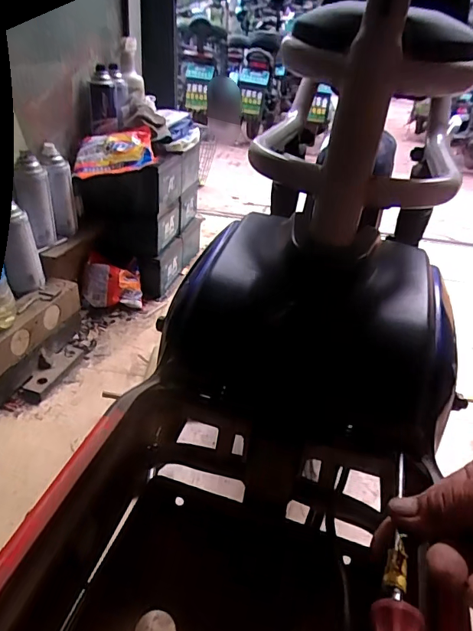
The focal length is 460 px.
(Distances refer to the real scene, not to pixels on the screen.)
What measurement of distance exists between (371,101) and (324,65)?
0.147 ft

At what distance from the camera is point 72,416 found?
2.407ft

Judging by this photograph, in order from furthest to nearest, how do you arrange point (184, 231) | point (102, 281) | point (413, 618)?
point (184, 231), point (102, 281), point (413, 618)

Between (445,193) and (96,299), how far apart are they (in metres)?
0.770

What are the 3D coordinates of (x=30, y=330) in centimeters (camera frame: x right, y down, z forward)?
(-34.1, 2.5, 75.6)

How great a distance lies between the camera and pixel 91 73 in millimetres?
977

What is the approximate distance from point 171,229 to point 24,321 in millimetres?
441

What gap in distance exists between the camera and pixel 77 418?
2.392 ft

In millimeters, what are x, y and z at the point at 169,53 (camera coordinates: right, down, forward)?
(-208, -810, 1413)

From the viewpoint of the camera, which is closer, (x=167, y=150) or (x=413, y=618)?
(x=413, y=618)

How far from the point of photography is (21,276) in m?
0.808

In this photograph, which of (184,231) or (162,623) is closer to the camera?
(162,623)

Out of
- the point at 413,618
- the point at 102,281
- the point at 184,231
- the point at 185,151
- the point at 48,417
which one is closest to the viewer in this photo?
the point at 413,618

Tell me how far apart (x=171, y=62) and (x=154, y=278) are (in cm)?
82.1

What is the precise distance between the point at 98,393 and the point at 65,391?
5.9cm

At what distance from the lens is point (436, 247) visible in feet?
4.659

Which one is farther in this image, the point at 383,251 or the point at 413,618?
the point at 383,251

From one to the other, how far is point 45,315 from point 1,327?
0.278ft

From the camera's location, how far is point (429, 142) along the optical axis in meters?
0.485

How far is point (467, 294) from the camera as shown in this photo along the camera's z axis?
1.326 m

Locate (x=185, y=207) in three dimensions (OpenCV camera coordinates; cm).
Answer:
(-13.0, -27.7, 116.7)

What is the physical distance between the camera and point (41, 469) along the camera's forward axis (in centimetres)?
63.6

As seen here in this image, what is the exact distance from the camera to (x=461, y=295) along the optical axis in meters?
1.331
